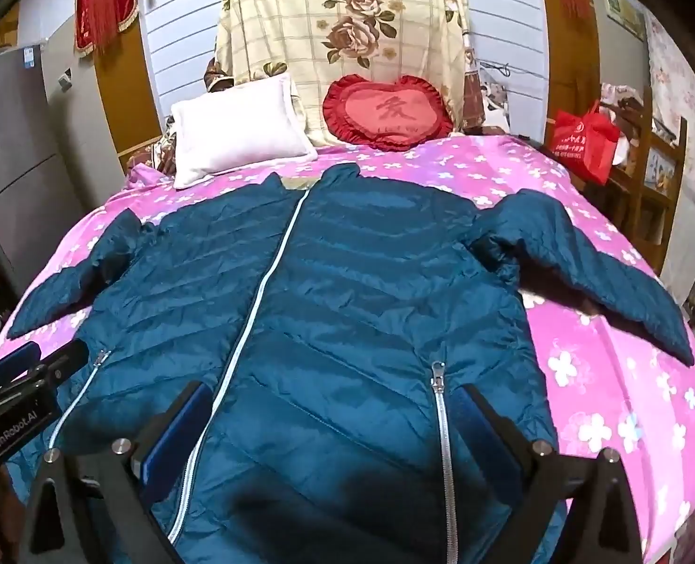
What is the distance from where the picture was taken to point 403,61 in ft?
2.695

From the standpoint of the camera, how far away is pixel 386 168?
2.069 ft

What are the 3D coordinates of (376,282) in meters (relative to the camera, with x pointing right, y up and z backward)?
(0.030, 0.000, -0.290)

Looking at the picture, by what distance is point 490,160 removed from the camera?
69.3 centimetres

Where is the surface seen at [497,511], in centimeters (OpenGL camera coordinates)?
(10.0, -14.3, -12.1)

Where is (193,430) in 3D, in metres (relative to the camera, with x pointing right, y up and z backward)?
(-0.056, -0.054, -0.084)

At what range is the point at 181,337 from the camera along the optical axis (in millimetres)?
243

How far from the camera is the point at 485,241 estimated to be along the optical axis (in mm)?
276

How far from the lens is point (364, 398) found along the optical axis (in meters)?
0.191

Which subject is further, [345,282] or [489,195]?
[489,195]

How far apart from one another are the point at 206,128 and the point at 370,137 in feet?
1.731

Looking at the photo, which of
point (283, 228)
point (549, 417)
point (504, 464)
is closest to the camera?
point (504, 464)

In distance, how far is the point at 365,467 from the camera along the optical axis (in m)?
0.153

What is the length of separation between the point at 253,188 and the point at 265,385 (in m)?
0.403

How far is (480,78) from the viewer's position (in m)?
0.873

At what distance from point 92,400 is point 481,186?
28.50 inches

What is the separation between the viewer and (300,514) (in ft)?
0.421

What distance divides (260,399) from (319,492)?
3.24 inches

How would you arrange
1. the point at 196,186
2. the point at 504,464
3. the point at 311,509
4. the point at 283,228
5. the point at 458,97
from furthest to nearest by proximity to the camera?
the point at 458,97 > the point at 196,186 > the point at 283,228 > the point at 311,509 > the point at 504,464

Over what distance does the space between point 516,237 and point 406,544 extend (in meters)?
0.275

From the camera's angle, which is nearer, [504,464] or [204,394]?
[504,464]

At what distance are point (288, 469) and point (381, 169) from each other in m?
0.626

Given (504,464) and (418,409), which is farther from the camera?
(418,409)
